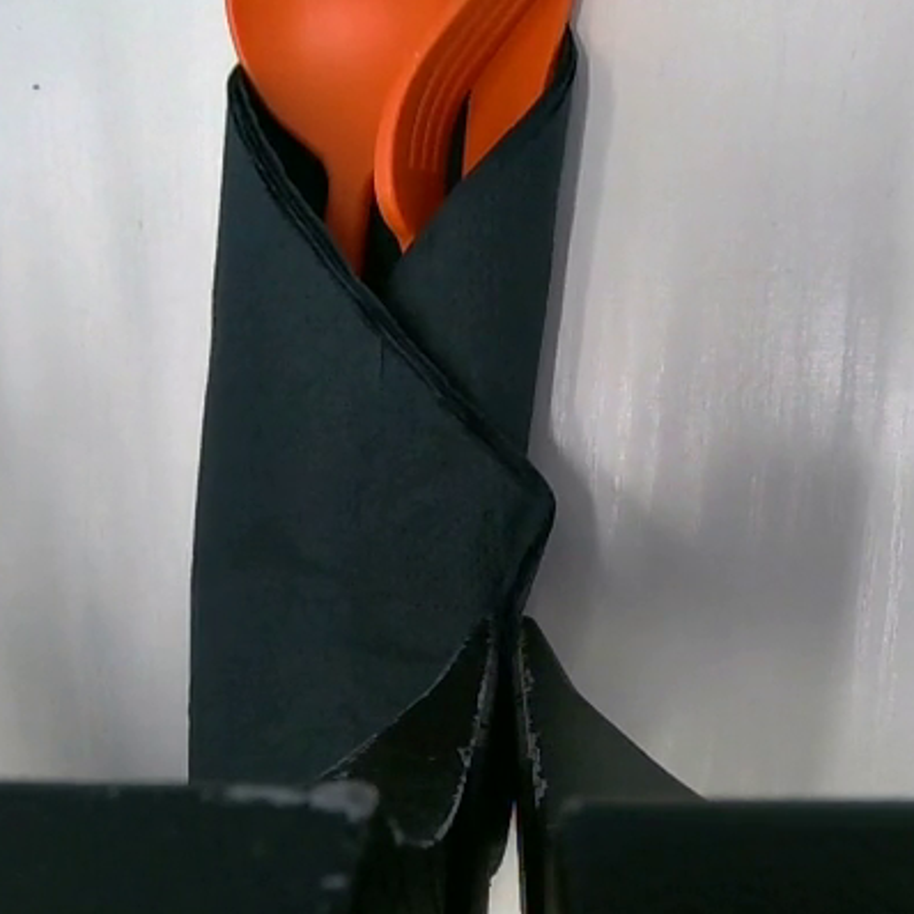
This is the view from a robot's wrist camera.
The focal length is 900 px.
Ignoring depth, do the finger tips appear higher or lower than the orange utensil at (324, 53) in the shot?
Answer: lower
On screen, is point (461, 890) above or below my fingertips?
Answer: below
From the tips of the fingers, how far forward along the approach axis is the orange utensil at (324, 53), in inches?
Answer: 2.6in
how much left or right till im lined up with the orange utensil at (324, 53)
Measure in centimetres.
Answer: 2.8cm to the left
